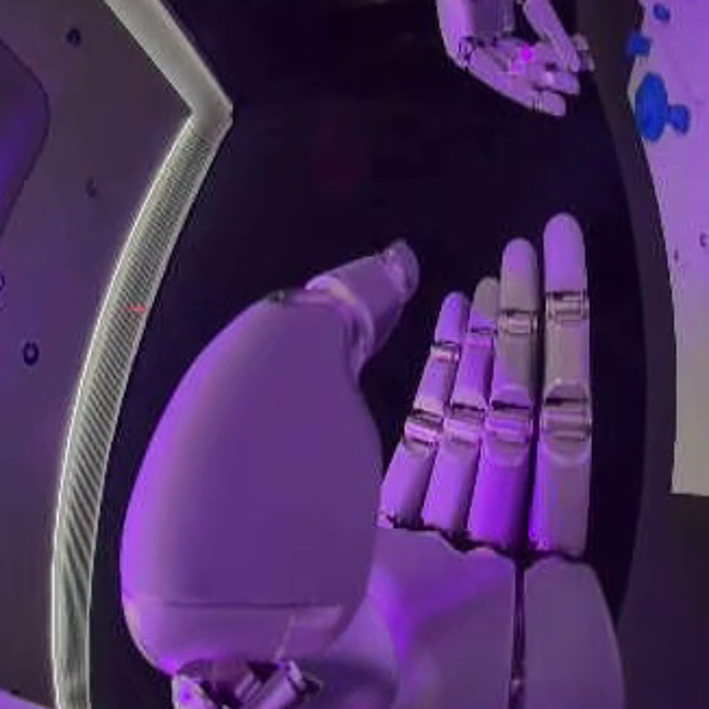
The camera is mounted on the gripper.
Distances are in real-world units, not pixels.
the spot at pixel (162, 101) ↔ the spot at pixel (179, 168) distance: 0.348 meters
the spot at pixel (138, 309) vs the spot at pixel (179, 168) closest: The spot at pixel (138, 309)
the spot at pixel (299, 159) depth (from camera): 1.016 meters
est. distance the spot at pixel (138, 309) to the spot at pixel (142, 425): 0.397 meters
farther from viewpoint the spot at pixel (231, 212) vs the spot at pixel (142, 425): The spot at pixel (231, 212)
